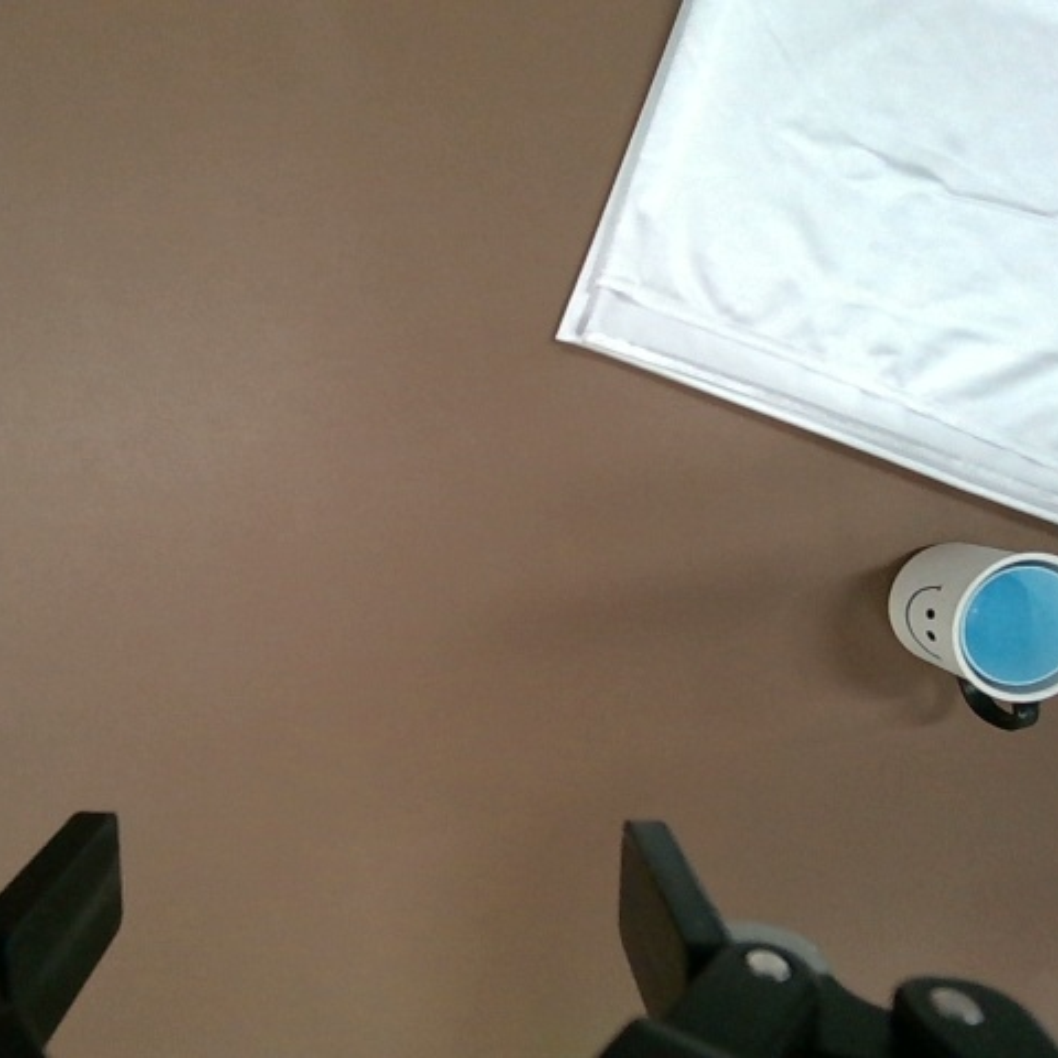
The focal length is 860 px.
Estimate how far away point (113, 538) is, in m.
0.603
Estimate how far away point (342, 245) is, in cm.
58.2
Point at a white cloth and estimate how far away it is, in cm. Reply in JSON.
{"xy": [862, 232], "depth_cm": 58.0}
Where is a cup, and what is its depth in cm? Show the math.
Pixel: (1003, 618)
Endpoints: (948, 669), (1051, 556)
Size in pixels = sqrt((1051 - 948)^2 + (669 - 556)^2) = 153 px
True size ≈ 9.3 cm
Distance = focal length * true size / size in pixels = 860 * 9.3 / 153 = 52.3 cm
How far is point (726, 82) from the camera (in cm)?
56.7
